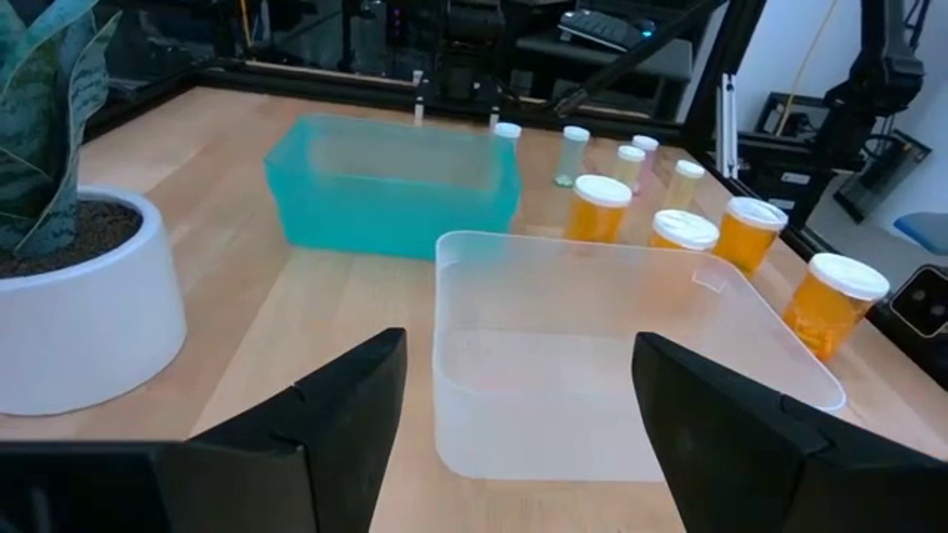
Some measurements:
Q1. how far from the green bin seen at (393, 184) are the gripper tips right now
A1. 26 centimeters

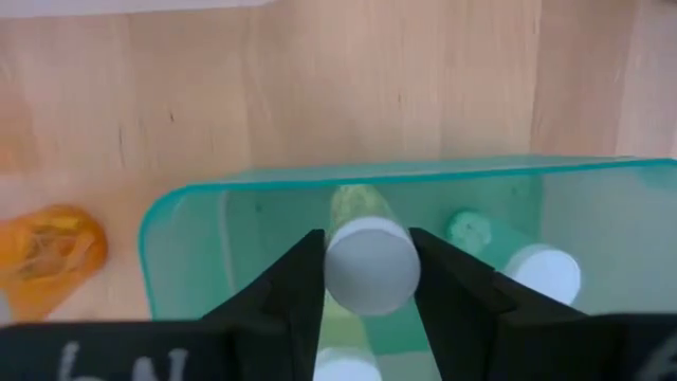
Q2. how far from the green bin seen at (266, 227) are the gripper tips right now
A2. 7 centimeters

